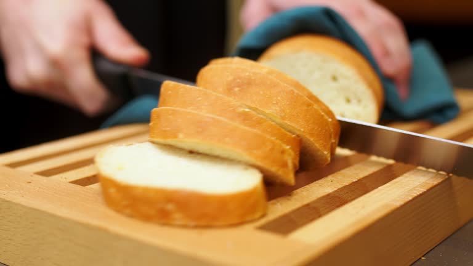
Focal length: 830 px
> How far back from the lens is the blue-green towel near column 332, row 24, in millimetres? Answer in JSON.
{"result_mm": 709}
